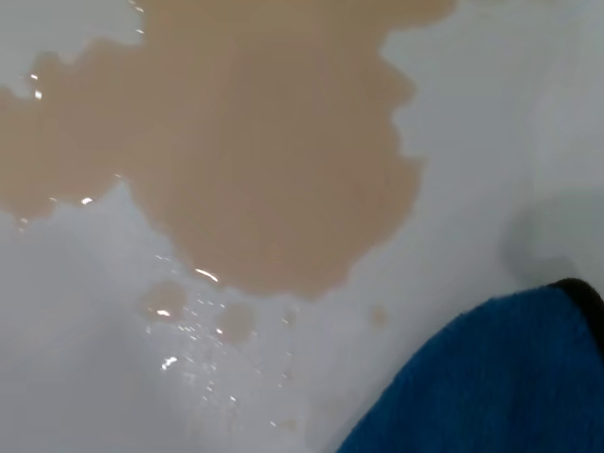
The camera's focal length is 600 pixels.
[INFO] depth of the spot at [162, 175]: 21.2 centimetres.
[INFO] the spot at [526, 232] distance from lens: 20.7 centimetres.
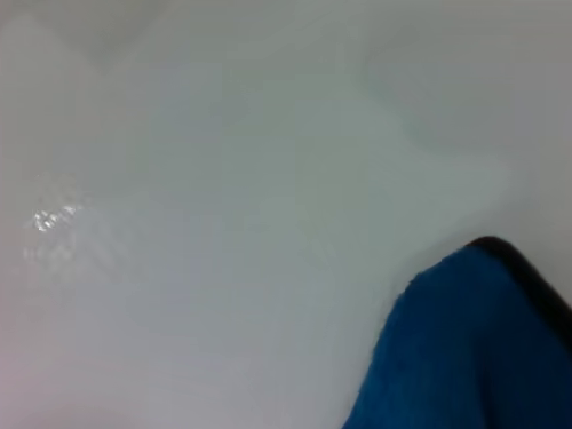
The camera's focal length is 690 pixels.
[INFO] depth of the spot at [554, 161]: 22.9 centimetres.
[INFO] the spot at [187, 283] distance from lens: 24.1 centimetres.
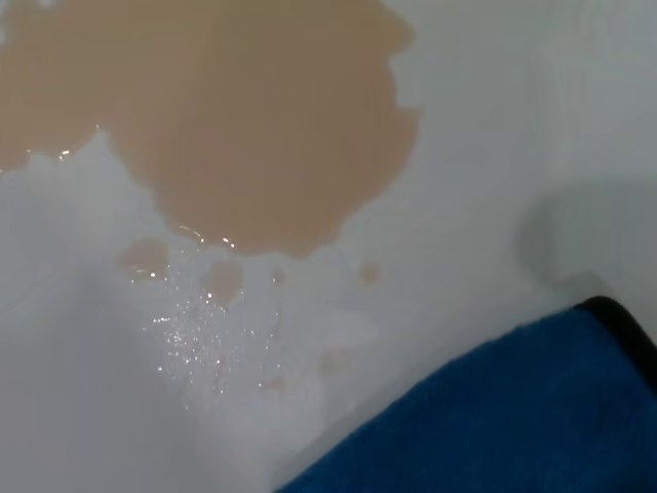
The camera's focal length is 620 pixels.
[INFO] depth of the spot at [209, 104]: 20.7 centimetres.
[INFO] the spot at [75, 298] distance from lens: 20.5 centimetres.
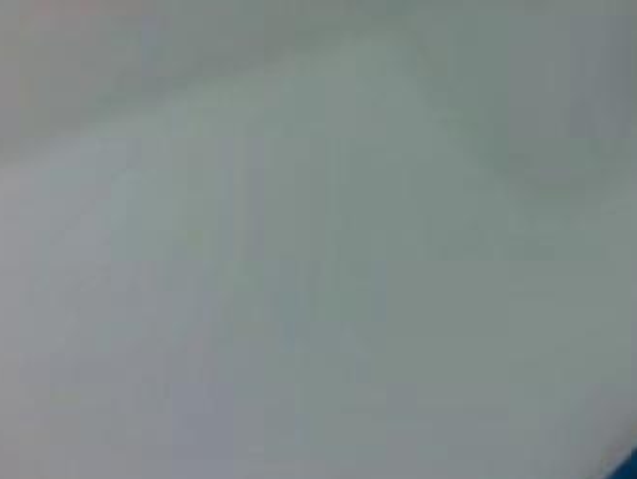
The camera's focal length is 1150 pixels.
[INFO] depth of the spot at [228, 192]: 26.0 centimetres.
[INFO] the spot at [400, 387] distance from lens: 23.0 centimetres.
